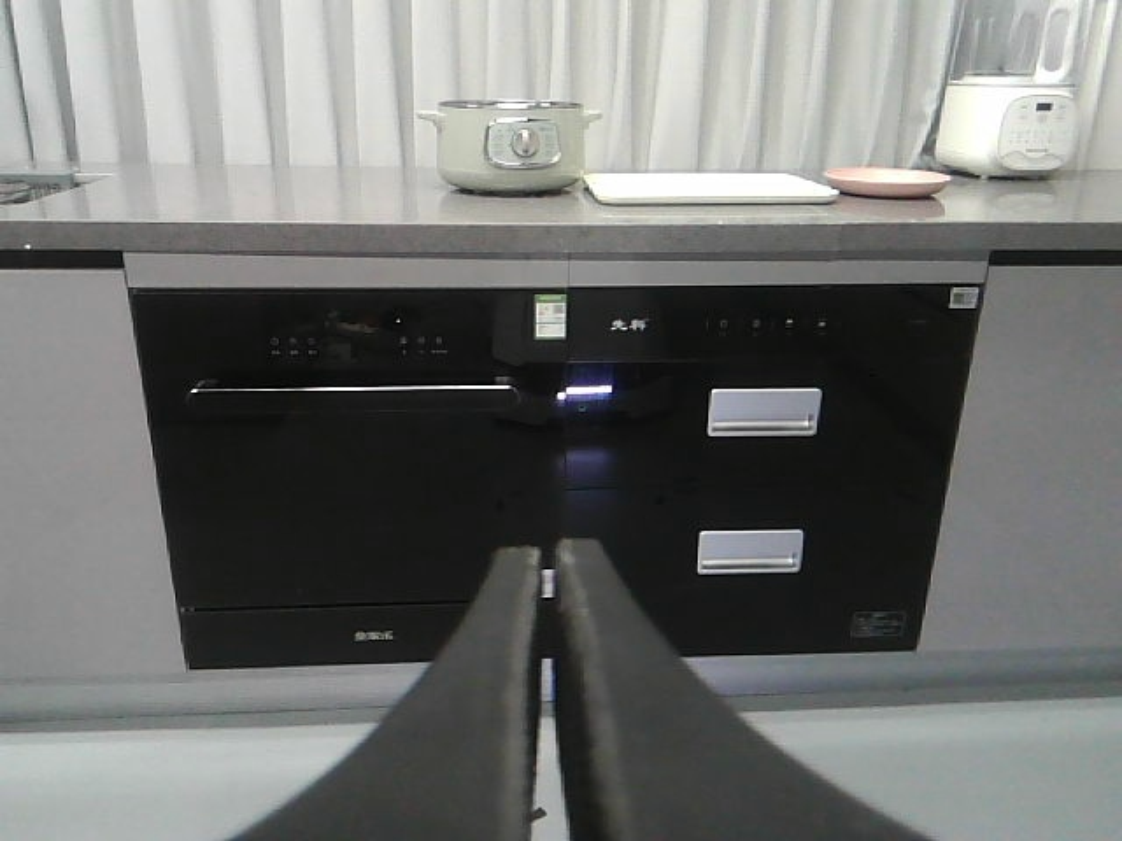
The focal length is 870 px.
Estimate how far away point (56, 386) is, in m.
1.159
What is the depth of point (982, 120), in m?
1.578
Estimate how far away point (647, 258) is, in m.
1.117
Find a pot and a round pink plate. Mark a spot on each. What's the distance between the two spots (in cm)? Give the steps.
Pot: at (497, 144), depth ~ 128.4 cm
Round pink plate: at (882, 183), depth ~ 135.3 cm
Offset across the image ~ 59.6 cm
Depth offset = 135.3 - 128.4 = 6.9 cm
Distance = sqrt(offset across the image**2 + depth offset**2) = sqrt(59.6**2 + 6.9**2) = 60.0 cm
